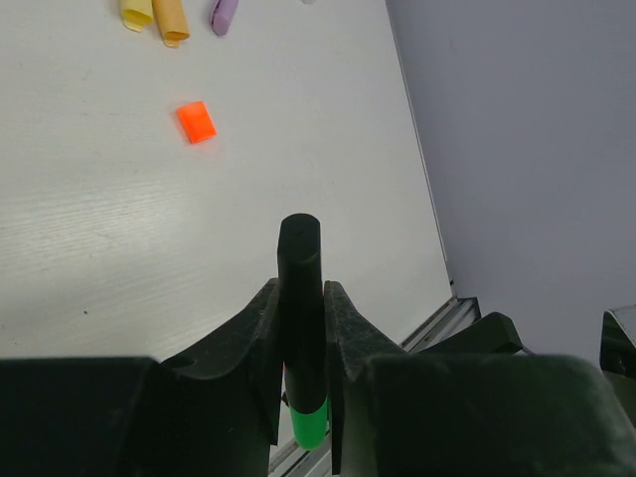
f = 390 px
Out of the pen at <301, 268> and point <248, 453>, the one further from the camera is the pen at <301, 268>.
The camera sees point <573, 320> at a depth of 671 mm.
The straight-line distance between point <196, 366> and the pen at <301, 268> is 43 mm.
The Euclidean distance from point <477, 205> to point <281, 182> measures 460 mm.
Between point <196, 366> and point <162, 401>, the object deeper in the scene is point <196, 366>.
The estimated distance from point <162, 401> to point <573, 320> is 787 mm.
